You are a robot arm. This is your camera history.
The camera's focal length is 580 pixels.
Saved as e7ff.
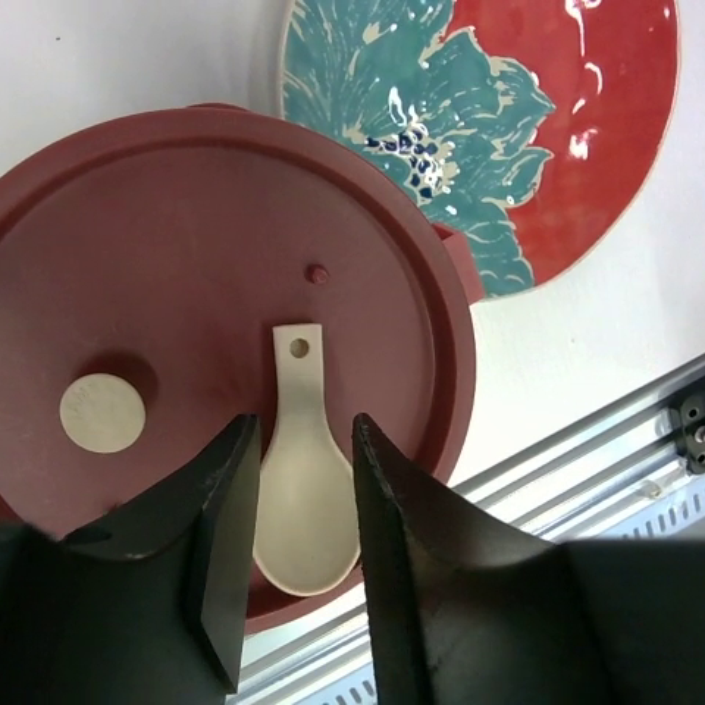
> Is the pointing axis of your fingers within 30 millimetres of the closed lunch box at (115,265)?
no
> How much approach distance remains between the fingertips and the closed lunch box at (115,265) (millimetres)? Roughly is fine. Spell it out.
twenty-four millimetres
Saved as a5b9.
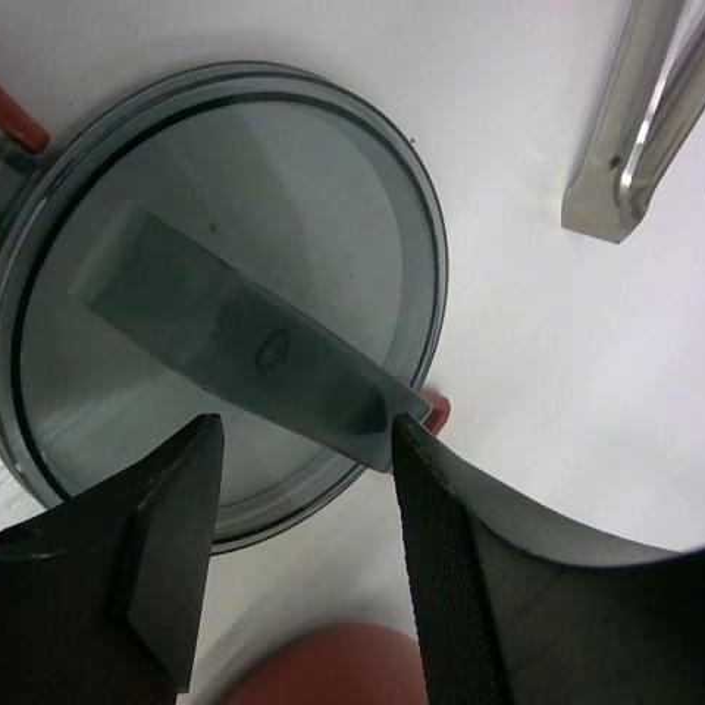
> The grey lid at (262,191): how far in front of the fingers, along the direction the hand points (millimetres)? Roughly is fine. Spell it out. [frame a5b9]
fifty-three millimetres
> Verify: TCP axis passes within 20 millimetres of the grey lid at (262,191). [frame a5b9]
no
